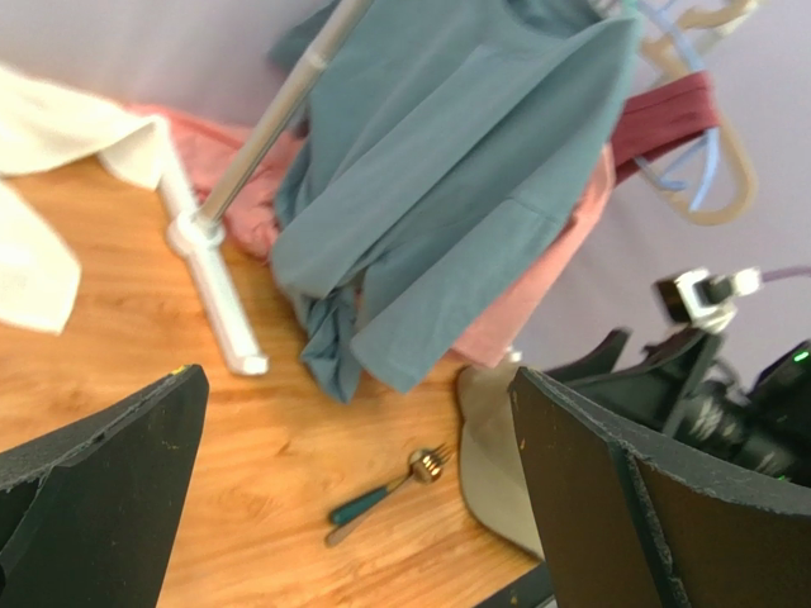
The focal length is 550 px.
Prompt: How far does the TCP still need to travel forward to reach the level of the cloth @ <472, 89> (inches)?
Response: 14.3

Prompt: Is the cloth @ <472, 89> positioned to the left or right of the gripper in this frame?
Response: right

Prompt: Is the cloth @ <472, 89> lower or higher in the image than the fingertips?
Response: higher

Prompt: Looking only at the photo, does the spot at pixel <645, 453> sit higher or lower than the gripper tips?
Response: lower

